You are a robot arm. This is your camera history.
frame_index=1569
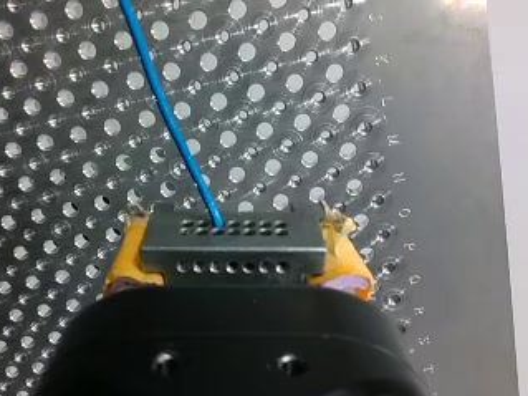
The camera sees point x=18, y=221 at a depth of 11.3 inches.
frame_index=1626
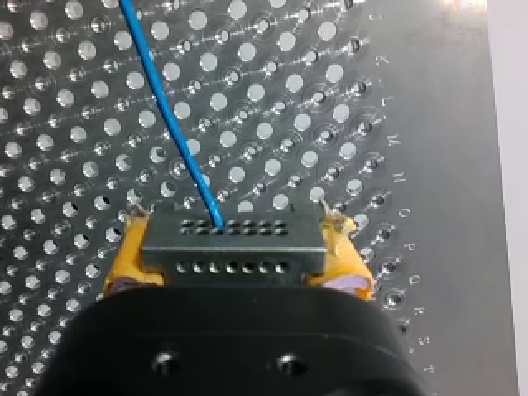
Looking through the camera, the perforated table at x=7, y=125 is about 10.7 inches away.
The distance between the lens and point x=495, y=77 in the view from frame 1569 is 11.0 inches.
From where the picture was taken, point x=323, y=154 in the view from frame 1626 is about 10.5 inches away.
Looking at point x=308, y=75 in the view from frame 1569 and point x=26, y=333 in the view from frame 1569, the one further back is point x=26, y=333 in the view from frame 1569.
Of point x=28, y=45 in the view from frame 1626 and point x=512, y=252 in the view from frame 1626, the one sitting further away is point x=512, y=252 in the view from frame 1626.
